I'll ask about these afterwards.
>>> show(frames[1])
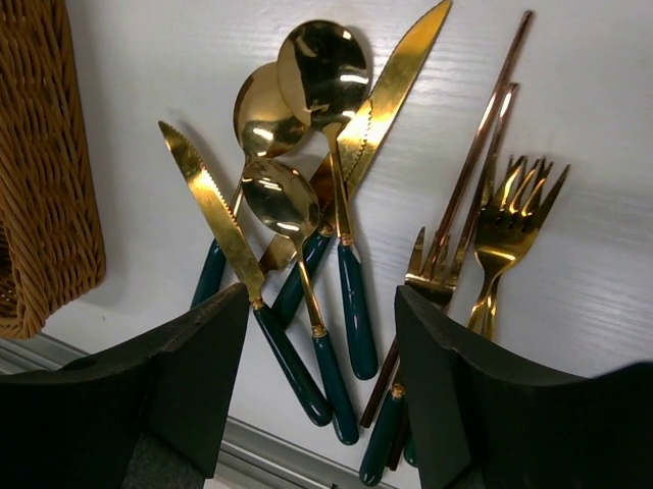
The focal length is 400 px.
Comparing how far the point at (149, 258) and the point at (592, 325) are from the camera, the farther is the point at (149, 258).
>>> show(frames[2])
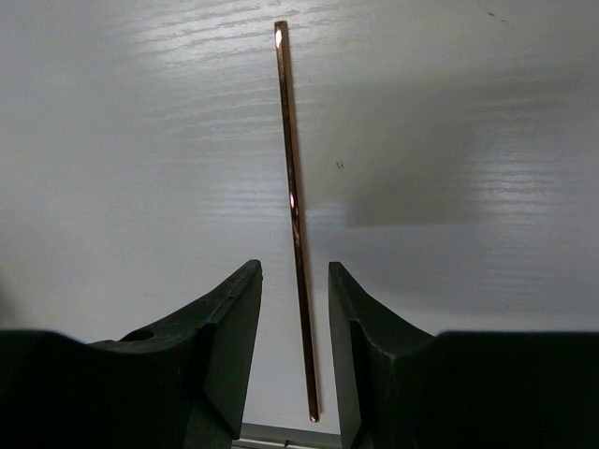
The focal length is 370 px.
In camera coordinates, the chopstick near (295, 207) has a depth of 16 centimeters.
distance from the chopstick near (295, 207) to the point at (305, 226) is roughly 1 centimeter
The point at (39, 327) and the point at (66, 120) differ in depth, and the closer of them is the point at (66, 120).
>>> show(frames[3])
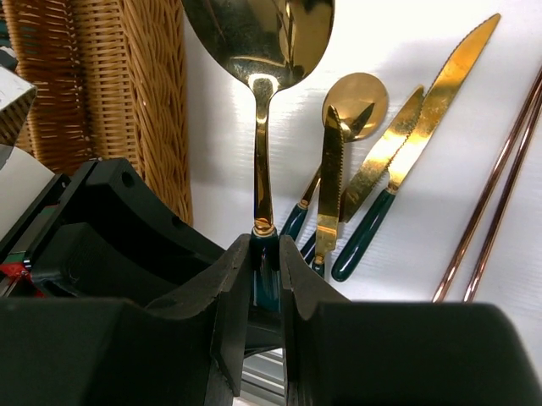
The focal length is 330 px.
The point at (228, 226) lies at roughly 30 centimeters from the camera.
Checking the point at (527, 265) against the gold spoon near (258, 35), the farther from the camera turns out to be the point at (527, 265).
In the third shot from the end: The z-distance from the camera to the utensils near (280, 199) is 18 centimeters.
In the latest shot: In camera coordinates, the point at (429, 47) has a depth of 20 centimeters.
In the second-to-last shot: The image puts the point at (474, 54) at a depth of 12 centimeters.
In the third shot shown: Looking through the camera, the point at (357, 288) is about 26 centimeters away.
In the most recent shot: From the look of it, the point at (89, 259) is 11 centimeters from the camera.
